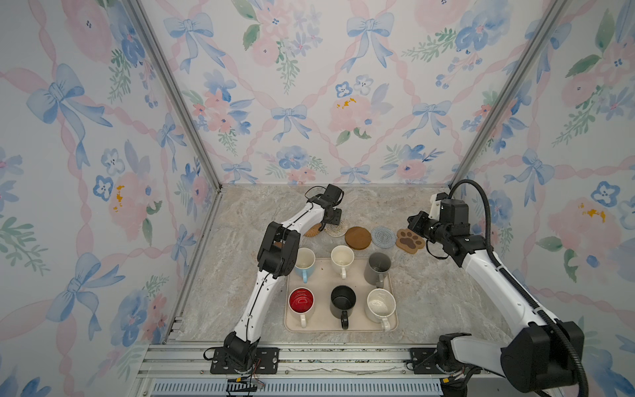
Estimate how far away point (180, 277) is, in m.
0.955
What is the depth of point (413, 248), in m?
1.003
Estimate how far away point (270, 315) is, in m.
0.843
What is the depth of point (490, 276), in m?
0.503
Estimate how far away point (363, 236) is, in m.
1.045
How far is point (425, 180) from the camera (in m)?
1.250
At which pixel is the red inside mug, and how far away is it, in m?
(301, 299), 0.849 m
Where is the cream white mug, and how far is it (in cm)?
(342, 256), 92.8 cm
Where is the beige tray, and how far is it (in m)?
(321, 320), 0.833 m
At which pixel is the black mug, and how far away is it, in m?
(342, 301), 0.860 m
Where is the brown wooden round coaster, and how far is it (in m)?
(358, 238), 1.042 m
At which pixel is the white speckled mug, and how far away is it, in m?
(380, 304), 0.852 m
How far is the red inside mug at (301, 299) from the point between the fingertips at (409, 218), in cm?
46.2
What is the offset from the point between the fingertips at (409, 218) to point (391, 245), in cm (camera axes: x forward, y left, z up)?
17.7, 0.9, -11.5
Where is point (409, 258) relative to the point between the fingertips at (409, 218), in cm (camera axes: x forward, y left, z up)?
14.4, -5.3, -16.2
